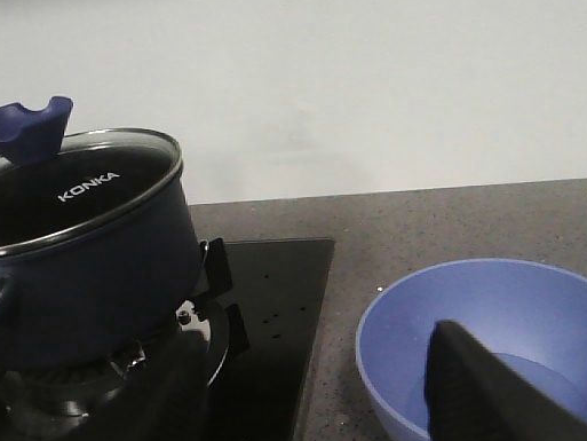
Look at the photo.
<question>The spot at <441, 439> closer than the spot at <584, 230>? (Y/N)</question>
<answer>Y</answer>
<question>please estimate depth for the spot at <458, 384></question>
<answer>approximately 9.6 cm</answer>
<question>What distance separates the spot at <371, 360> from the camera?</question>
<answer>approximately 30.8 cm</answer>
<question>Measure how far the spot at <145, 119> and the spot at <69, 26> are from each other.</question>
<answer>approximately 11.5 cm</answer>
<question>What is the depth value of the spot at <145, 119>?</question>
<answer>approximately 61.5 cm</answer>
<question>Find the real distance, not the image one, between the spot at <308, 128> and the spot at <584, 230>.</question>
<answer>approximately 28.2 cm</answer>
